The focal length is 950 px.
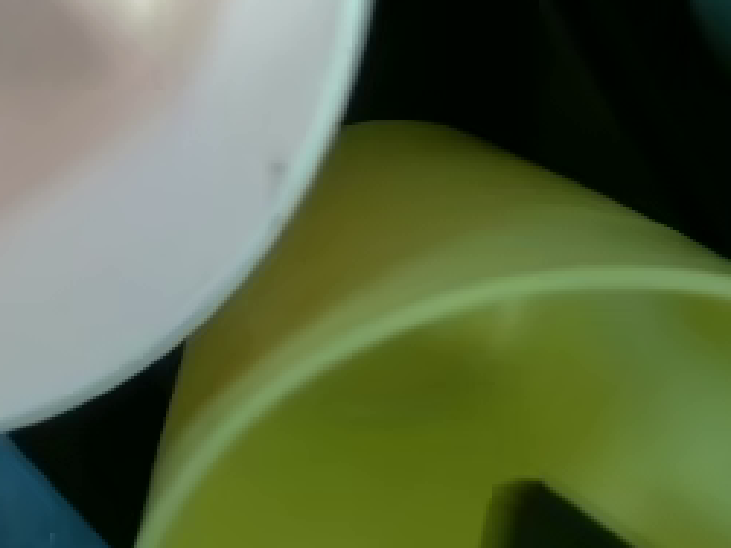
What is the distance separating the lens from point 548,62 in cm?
15.5

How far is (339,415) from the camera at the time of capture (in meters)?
0.162

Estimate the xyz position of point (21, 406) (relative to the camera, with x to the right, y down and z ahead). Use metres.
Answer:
(-0.028, 0.011, 0.073)

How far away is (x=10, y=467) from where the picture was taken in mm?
173

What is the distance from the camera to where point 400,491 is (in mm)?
154

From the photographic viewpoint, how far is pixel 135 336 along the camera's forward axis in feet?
0.248

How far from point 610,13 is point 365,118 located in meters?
0.039

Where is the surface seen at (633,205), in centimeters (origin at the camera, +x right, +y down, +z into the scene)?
(4.2, -1.1, 16.7)

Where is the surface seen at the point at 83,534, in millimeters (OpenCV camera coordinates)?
(-56, 52, 182)

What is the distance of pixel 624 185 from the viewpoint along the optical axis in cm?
16.5

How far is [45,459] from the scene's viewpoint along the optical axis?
0.168 metres

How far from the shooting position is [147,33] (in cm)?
13.2

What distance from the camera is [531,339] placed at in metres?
0.164
